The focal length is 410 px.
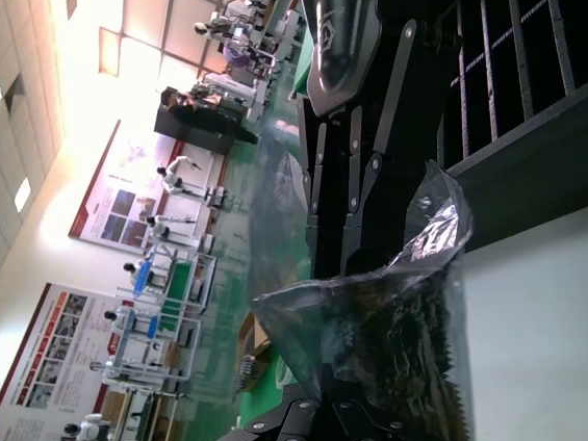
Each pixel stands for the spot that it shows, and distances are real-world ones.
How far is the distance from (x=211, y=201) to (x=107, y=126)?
277.5cm

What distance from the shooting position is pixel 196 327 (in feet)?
21.84

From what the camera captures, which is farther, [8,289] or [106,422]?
[8,289]

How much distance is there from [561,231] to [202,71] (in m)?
9.33

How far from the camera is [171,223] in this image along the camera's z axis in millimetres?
7928

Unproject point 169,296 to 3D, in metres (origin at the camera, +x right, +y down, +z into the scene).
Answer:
(-2.004, 1.230, 6.585)

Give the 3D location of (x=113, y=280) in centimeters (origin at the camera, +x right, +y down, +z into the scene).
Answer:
(-330.9, 110.2, 754.6)

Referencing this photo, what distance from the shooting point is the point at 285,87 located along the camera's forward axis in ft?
19.52

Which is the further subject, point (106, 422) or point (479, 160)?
point (106, 422)

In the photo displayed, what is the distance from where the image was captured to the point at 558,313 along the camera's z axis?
0.41 metres

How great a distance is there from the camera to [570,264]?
0.42 meters

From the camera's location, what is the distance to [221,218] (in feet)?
25.82

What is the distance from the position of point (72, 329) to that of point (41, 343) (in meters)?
0.49

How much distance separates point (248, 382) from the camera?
125.2cm

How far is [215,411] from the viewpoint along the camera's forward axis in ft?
14.60

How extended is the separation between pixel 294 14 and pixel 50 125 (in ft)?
15.42

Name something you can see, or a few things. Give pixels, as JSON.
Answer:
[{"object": "bag", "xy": [385, 329]}]

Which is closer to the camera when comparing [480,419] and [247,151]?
[480,419]
